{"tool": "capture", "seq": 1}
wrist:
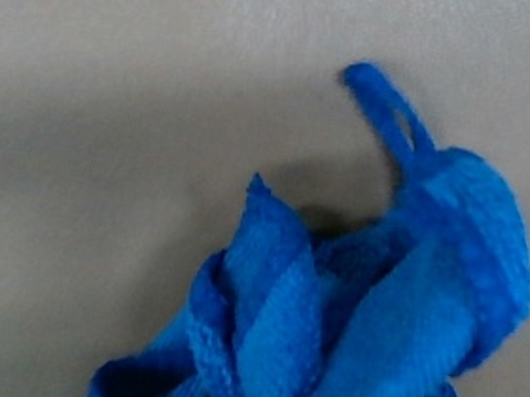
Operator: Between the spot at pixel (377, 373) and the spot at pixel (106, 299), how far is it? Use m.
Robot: 0.076
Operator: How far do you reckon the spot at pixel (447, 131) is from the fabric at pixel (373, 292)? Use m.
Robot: 0.047
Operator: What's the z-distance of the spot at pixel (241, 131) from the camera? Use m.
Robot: 0.162
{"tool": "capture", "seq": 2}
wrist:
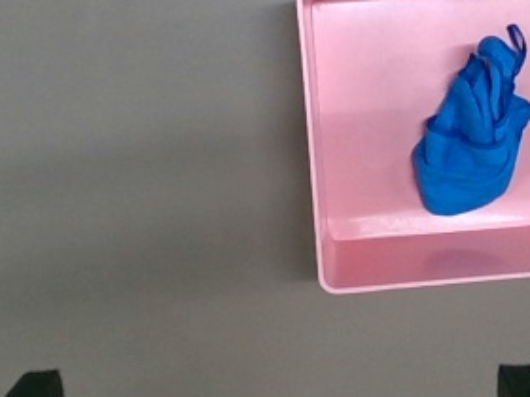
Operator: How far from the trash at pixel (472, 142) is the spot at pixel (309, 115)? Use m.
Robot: 0.150
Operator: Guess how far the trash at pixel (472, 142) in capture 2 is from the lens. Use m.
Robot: 0.608
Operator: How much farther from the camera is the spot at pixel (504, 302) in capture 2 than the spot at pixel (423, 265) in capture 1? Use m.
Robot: 0.544
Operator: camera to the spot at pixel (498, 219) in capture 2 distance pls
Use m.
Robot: 0.655
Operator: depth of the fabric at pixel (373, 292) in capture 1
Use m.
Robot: 0.131
